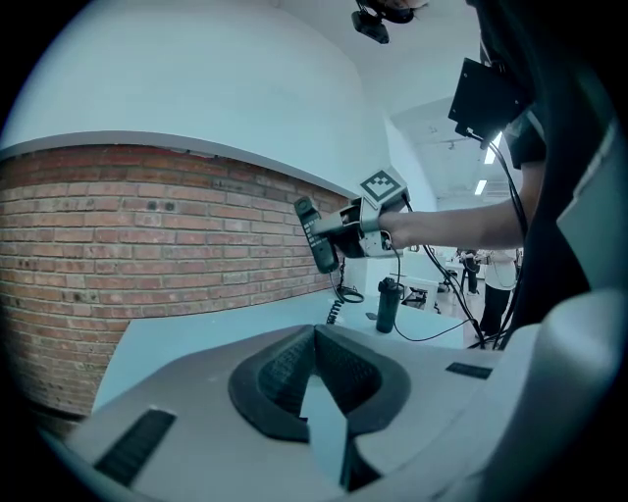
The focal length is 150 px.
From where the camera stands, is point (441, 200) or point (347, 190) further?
point (441, 200)

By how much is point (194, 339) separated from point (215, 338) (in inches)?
2.67

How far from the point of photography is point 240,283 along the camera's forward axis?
620 mm

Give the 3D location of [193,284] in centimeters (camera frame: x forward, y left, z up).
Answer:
(48.9, 48.3, -14.1)

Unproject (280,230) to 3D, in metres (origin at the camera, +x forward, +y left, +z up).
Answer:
(0.734, 0.177, 0.094)

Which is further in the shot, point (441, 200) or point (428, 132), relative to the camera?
point (441, 200)

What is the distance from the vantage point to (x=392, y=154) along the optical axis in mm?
838

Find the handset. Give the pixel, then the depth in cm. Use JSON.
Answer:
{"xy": [316, 233], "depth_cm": 28.7}

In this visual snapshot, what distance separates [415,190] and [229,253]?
2.689 metres

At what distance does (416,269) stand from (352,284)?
0.796 metres

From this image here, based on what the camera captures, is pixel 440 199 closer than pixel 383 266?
No

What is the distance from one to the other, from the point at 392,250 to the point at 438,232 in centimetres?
8.0

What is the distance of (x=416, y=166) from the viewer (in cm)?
224.0

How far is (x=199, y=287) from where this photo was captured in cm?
50.4

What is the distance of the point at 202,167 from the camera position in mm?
469

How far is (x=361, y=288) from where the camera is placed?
100.8 cm

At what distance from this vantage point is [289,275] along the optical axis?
0.793 metres

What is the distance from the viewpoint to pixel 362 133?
3.059ft
